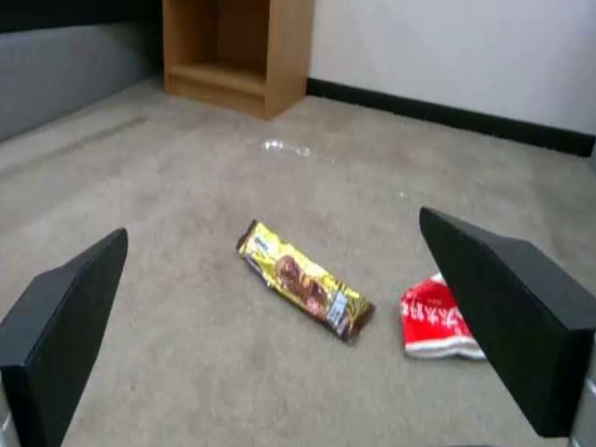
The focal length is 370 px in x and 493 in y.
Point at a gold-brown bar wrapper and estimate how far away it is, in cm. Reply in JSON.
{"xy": [304, 279], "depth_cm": 51.2}
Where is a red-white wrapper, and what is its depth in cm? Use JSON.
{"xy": [436, 319], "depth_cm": 45.7}
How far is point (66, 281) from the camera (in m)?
0.093
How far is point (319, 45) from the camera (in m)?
1.281
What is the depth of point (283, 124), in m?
1.075
